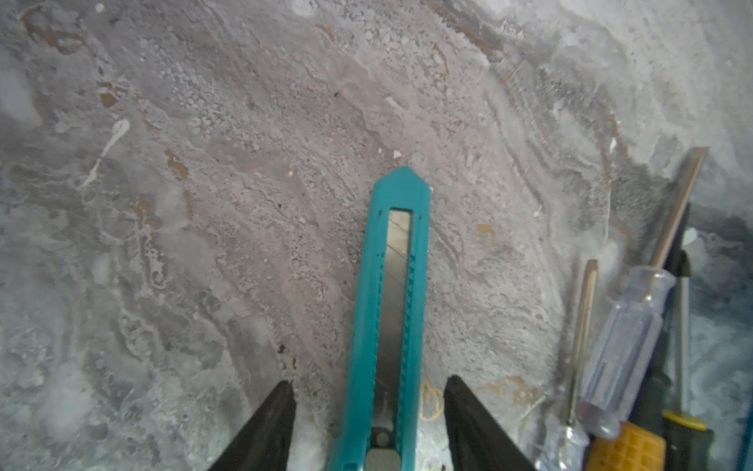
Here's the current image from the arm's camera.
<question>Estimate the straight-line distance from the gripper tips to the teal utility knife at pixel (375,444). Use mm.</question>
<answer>Around 23 millimetres, I'd say.</answer>
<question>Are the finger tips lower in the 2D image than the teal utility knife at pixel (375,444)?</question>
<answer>No.</answer>
